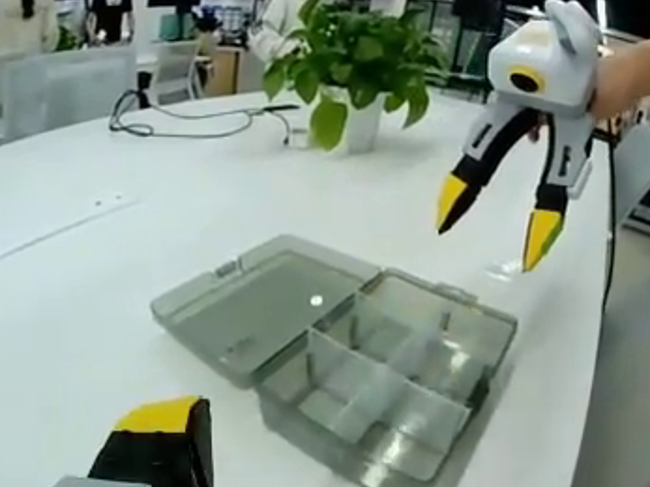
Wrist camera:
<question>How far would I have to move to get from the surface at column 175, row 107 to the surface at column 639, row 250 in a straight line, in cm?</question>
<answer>267.5 centimeters.</answer>
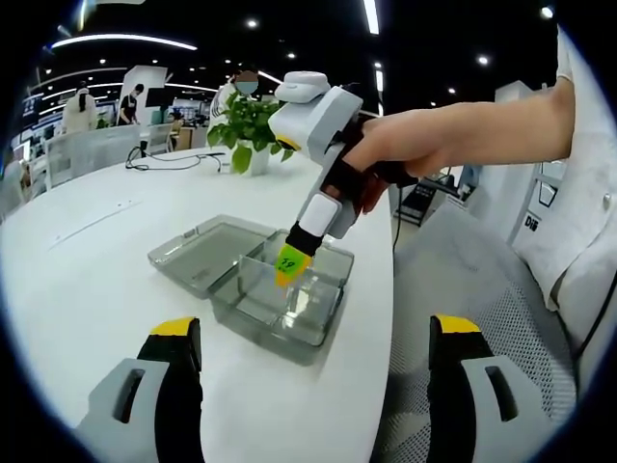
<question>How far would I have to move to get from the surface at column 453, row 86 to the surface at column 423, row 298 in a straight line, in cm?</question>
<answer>457.5 centimeters.</answer>
